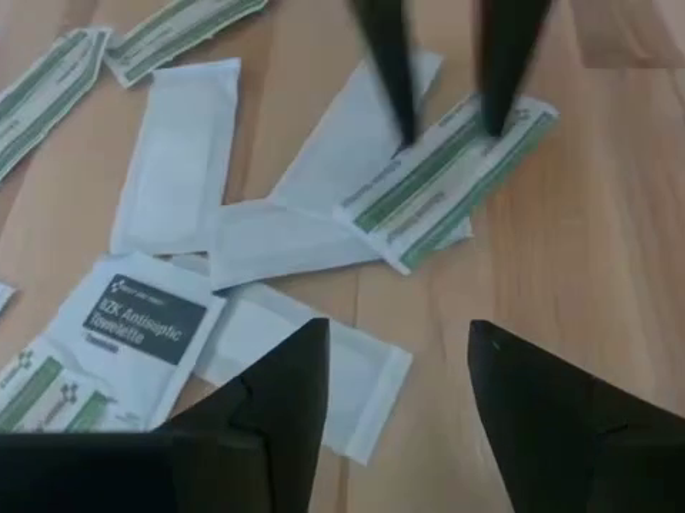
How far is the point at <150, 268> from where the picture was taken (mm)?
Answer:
I'd say 158 mm.
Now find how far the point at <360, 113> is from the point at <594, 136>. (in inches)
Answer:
approx 3.4 in
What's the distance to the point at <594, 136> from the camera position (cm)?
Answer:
Its depth is about 16.4 cm.
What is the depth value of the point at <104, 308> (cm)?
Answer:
It's about 15.4 cm away.
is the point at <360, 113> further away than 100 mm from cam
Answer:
Yes
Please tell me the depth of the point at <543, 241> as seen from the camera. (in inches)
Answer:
The point at <543, 241> sits about 5.9 in away.
